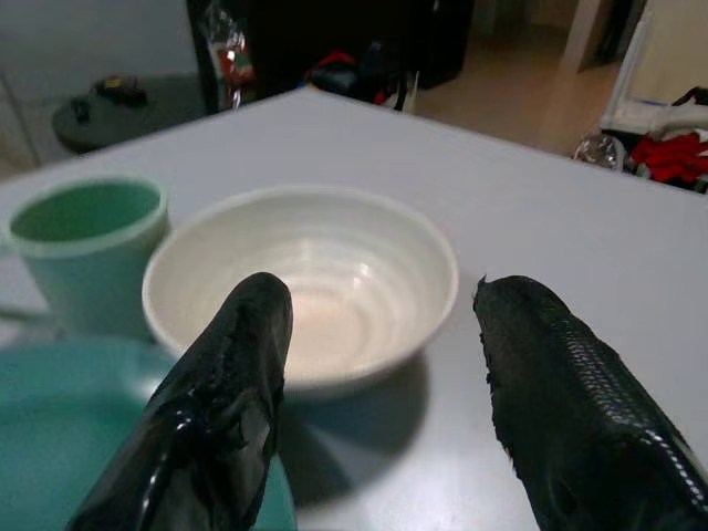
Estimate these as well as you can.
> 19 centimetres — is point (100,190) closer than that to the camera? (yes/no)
No.
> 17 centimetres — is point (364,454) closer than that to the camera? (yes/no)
No.
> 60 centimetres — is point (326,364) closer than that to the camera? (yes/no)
Yes.
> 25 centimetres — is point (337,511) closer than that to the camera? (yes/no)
Yes.
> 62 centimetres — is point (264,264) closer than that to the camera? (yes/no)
Yes.
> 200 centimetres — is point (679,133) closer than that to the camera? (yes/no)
Yes.
